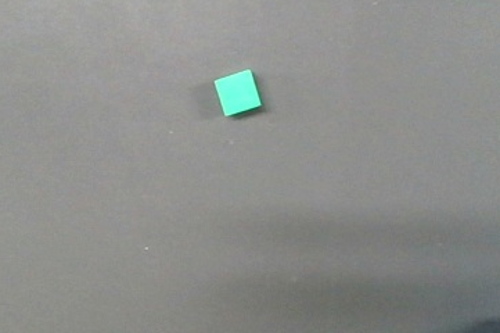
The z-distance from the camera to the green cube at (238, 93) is 51.6 centimetres.
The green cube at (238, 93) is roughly 3.9 centimetres across.
